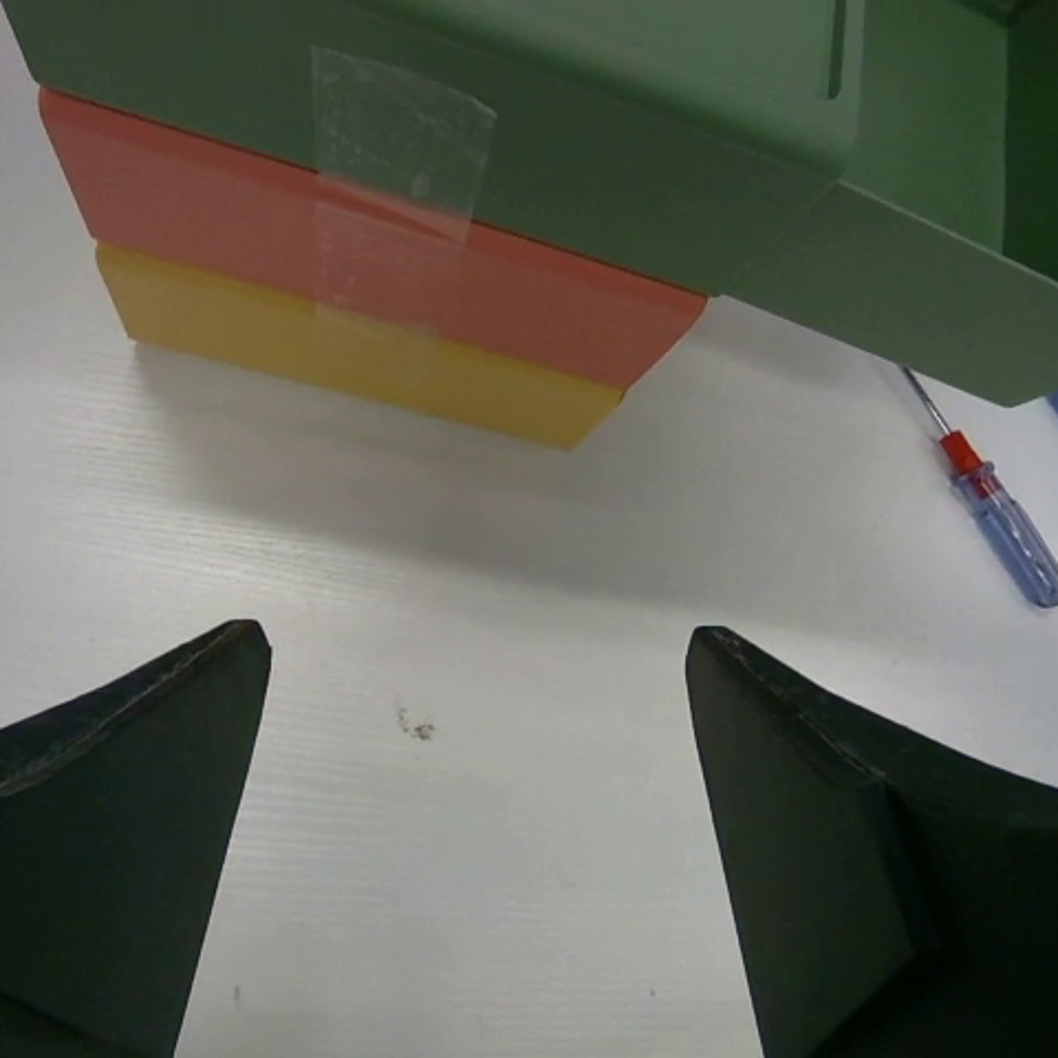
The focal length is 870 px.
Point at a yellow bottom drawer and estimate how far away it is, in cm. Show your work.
Position in the image: (173, 307)
Edge pixels: (108, 288), (599, 422)
Size in the image = √((599 - 108)² + (422 - 288)²) = 509 px
Actual size ≈ 19.2 cm
Distance from the camera = focal length · actual size / size in the image = 870 · 19.2 / 509 = 32.8 cm
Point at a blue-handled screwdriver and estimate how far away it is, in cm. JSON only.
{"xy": [999, 516], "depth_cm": 43.8}
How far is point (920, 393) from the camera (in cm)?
45.3
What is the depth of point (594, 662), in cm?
37.5
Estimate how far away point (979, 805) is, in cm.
7.0
